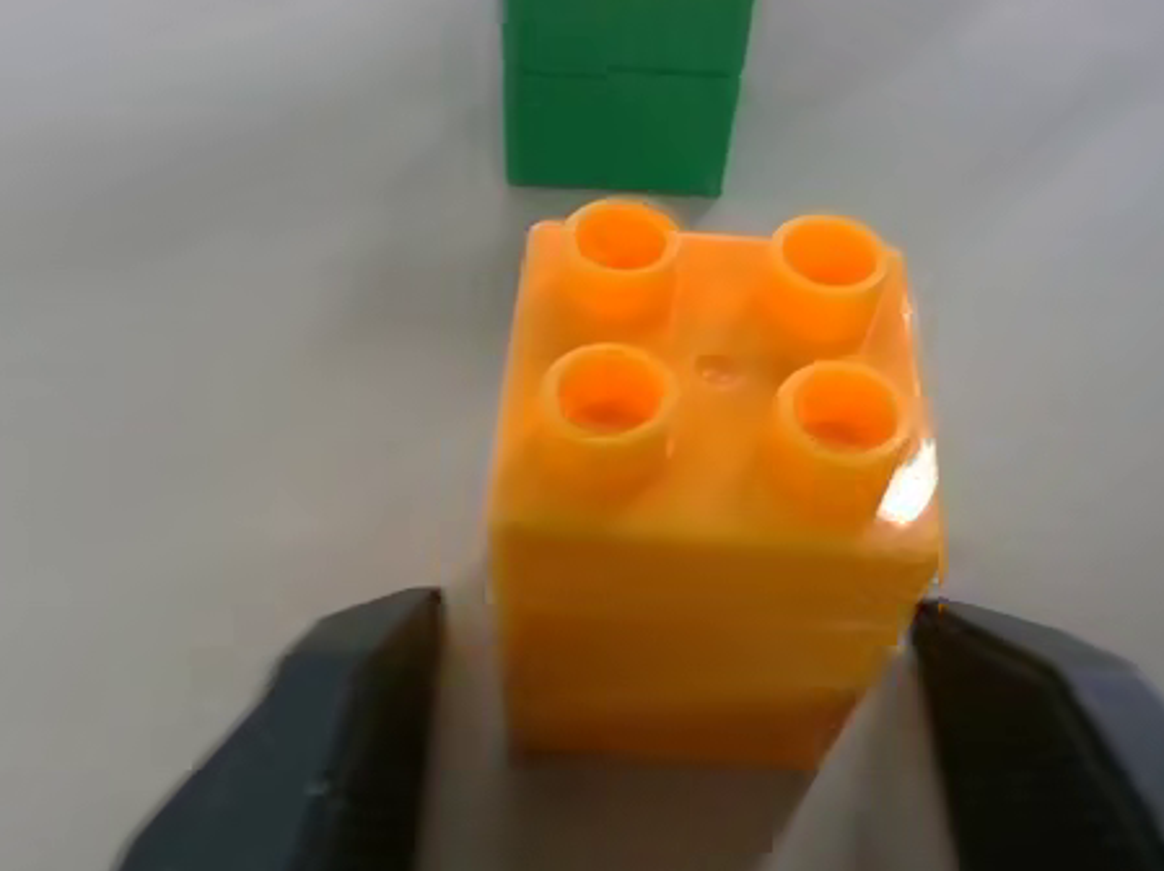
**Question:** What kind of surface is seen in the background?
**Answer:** It is a plain, smooth, pale grey surface.

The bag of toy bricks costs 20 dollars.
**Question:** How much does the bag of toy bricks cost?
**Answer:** 20 dollars

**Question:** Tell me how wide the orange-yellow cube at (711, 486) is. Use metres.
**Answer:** 0.03 m

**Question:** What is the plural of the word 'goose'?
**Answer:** Geese

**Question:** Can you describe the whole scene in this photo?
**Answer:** A glossy orange toy building brick with four hollow round studs on top sits between two dark gripper fingers. Behind it, part of a green block is visible at the top of the view. Both are over a plain, pale grey surface.

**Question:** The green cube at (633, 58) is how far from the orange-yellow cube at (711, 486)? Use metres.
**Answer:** 0.08 m

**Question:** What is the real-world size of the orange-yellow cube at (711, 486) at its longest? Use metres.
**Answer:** 0.05 m

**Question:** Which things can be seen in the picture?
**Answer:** Orange brick, green block, dark gripper fingers

